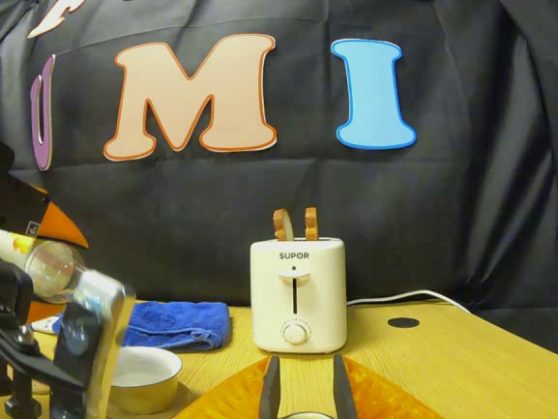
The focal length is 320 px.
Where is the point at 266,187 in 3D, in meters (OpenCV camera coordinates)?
(-0.026, -0.051, 0.627)

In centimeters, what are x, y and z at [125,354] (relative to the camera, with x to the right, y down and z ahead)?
(-15.6, 15.7, 24.7)

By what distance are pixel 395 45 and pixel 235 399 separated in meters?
0.802

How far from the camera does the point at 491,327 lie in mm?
382

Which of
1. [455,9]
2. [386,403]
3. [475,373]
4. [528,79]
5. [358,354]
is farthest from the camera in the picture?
[455,9]

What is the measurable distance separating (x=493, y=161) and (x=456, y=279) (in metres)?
0.317

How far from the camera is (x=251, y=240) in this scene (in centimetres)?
63.4

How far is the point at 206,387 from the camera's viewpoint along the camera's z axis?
0.285 meters

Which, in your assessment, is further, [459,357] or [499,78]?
[499,78]

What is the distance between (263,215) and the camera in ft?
2.070

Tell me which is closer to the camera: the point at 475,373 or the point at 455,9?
the point at 475,373

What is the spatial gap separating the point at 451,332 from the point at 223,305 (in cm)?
41.8

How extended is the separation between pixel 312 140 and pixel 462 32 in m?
0.562

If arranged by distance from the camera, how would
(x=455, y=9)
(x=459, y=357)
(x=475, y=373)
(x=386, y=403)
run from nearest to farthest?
1. (x=386, y=403)
2. (x=475, y=373)
3. (x=459, y=357)
4. (x=455, y=9)

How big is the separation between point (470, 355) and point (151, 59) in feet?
2.910

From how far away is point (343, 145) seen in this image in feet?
2.022

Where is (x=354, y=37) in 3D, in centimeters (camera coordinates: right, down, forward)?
(16.9, -47.7, 62.8)

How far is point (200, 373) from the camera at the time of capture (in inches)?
12.72

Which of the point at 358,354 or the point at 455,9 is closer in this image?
the point at 358,354

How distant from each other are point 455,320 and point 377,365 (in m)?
0.228

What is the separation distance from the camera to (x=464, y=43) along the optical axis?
0.590 meters

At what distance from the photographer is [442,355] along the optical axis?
1.063ft

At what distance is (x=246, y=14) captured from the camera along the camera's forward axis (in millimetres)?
635
